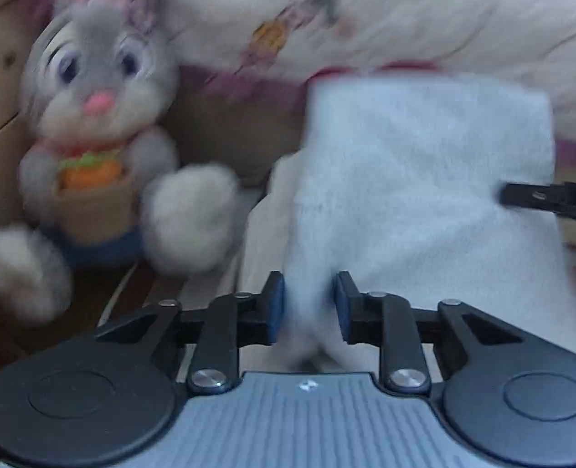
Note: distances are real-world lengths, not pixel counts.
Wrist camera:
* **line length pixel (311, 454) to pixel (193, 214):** 12 in
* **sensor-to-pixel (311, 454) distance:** 2 in
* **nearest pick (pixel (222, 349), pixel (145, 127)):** pixel (222, 349)
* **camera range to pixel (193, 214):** 13 in
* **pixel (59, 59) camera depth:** 11 in
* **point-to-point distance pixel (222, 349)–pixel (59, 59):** 15 in
